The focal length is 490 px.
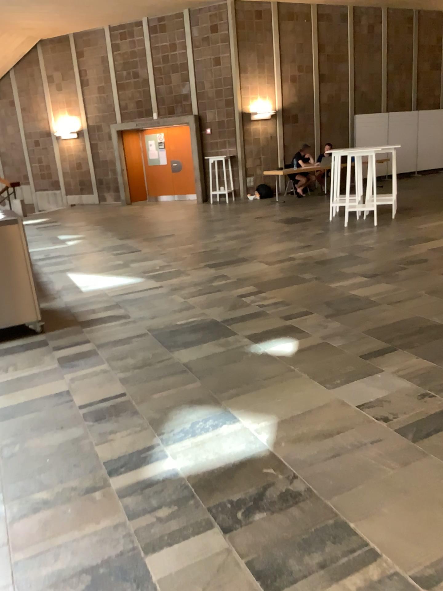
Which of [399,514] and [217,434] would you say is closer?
[399,514]

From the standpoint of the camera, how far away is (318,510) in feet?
6.55

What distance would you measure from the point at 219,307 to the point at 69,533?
276cm

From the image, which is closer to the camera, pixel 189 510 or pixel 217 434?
pixel 189 510

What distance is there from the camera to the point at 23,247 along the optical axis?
413 cm

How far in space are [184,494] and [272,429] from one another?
628 mm

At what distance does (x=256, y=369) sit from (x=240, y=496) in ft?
4.08

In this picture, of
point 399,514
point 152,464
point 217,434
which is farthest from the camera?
point 217,434

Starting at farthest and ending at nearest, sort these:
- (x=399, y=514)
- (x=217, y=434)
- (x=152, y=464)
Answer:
(x=217, y=434), (x=152, y=464), (x=399, y=514)

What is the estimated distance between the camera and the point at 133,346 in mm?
3848

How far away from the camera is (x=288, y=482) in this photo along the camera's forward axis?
7.13 feet

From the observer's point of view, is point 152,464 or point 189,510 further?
point 152,464

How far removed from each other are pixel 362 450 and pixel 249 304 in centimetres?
234

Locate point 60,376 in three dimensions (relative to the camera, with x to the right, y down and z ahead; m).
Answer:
(-1.12, 0.61, 3.43)

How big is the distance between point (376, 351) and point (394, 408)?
2.53ft

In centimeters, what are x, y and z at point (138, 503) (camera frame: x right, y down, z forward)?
(-35, 93, 212)

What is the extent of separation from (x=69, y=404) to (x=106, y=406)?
255 mm

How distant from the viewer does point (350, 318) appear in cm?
401

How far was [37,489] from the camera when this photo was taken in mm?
2271

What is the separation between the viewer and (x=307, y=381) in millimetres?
3074

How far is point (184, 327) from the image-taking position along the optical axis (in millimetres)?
4141

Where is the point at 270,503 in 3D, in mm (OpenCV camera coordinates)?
(207, 897, 2057)

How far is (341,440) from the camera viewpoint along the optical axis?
7.97 ft
